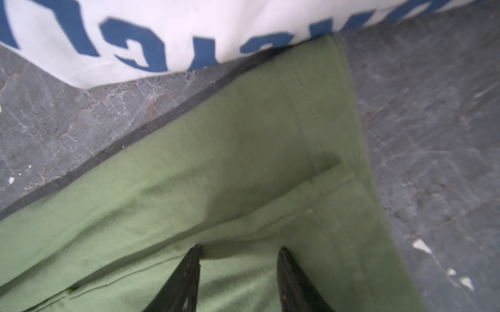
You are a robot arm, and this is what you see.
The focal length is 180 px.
How far left/right must the TCP travel to sit in line with the green cloth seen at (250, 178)? (in mm)
Answer:
Approximately 6 mm to the right.
What's the distance to the green cloth from the camera position? (in mm)
Answer:
Its depth is about 91 mm.
quick one: wrist camera frame, up or down for the fingers to point at the green cloth
Answer:
Looks like up.
